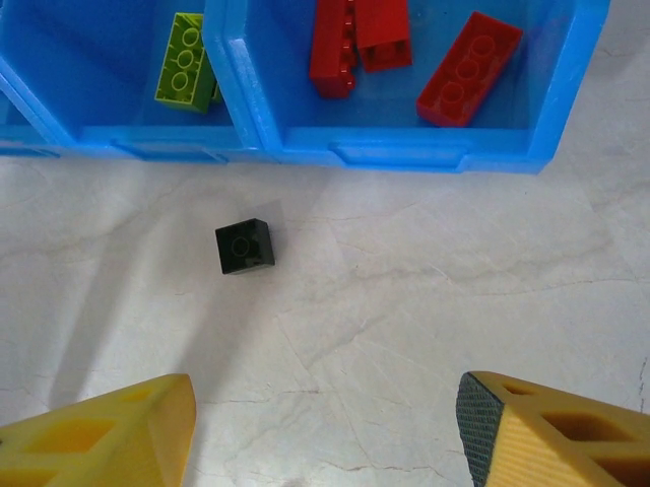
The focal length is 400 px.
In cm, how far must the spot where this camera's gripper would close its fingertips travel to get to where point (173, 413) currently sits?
3.4

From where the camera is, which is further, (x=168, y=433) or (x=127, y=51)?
(x=127, y=51)

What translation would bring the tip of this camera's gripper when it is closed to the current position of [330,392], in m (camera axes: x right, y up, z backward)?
(0.005, -0.063, -0.172)

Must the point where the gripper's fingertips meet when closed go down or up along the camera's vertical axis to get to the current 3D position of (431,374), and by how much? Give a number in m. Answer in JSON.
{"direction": "down", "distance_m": 0.046}

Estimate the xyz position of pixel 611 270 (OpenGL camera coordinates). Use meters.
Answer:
(0.167, -0.015, -0.226)

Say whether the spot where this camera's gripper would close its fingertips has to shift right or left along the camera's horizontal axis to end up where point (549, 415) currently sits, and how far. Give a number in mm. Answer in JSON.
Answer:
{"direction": "right", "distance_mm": 39}

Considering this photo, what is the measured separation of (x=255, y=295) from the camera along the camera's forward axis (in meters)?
0.286

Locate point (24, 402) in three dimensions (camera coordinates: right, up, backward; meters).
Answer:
(-0.251, -0.134, -0.336)

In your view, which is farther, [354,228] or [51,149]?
[51,149]

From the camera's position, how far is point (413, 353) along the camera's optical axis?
0.828 feet

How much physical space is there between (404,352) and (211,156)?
182 millimetres

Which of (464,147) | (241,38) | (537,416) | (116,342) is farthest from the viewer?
(116,342)

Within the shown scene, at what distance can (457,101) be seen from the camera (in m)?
0.232

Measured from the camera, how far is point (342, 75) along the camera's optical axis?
25.5 cm

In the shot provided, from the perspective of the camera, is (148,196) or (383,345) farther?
(148,196)

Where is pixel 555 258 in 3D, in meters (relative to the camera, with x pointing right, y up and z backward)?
(0.139, -0.008, -0.235)

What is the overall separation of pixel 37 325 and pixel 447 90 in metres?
0.372

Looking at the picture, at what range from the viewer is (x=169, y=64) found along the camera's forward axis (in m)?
0.281

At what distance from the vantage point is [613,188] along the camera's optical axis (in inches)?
9.04

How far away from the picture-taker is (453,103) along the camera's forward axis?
0.232 metres

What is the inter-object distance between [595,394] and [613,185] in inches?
4.73

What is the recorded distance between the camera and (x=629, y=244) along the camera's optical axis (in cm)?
22.5

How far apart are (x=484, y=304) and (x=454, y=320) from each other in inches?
0.81

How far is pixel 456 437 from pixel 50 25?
1.182 ft

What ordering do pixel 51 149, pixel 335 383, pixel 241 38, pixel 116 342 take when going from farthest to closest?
1. pixel 116 342
2. pixel 51 149
3. pixel 335 383
4. pixel 241 38

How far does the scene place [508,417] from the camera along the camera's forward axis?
0.071m

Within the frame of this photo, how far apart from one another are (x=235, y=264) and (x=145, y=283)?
0.094m
